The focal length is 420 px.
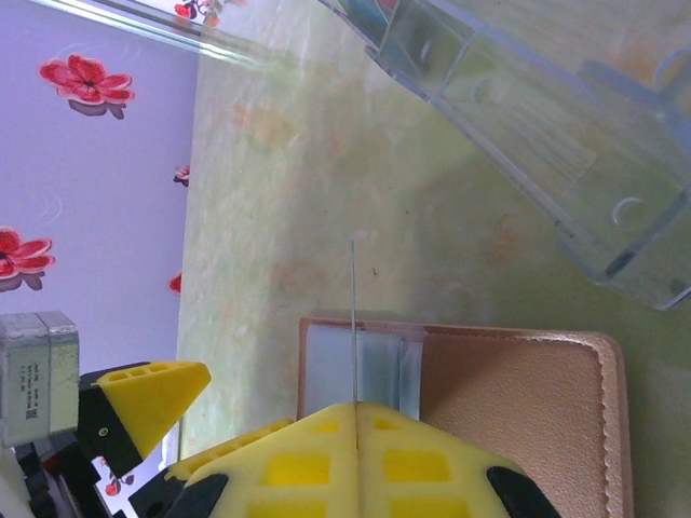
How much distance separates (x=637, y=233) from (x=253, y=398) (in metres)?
0.263

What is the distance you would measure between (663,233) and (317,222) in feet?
0.540

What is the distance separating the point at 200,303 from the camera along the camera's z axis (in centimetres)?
47.0

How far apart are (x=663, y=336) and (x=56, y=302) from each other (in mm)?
686

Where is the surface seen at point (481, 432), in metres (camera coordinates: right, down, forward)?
(0.038, 0.050, 0.121)

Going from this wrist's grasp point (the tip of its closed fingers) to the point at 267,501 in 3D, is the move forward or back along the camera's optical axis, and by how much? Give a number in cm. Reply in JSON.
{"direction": "back", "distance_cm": 3.4}

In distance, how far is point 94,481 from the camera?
0.191 m

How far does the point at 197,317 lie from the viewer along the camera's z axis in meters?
0.475

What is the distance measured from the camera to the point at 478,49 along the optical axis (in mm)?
133

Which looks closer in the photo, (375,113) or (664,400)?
(664,400)

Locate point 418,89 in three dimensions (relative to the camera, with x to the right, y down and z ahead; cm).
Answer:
(2.7, -6.5, 16.0)

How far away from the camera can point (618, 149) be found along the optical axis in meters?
0.095

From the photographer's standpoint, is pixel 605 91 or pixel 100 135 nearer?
pixel 605 91

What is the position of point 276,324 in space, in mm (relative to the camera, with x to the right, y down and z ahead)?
(-45, 41, 266)

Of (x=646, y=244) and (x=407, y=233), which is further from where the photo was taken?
(x=407, y=233)

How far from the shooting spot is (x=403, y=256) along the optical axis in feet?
0.528

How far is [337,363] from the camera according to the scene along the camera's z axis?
0.178 meters

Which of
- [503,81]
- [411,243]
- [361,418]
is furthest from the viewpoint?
[411,243]

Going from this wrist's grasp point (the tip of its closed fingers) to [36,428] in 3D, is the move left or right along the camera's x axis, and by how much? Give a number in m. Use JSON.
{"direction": "left", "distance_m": 0.117}

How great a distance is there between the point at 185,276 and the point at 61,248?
19.0cm

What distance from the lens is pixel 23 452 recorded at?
187 mm

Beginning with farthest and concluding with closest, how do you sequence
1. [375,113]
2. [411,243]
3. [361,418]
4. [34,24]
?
[34,24] > [375,113] > [411,243] > [361,418]

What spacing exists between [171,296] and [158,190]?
6.60 inches

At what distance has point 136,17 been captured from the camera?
2.104ft

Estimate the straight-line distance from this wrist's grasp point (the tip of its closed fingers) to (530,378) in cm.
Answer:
4.9

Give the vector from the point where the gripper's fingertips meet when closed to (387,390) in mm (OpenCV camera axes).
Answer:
(12, 11, 58)

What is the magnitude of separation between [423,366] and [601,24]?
10.7cm
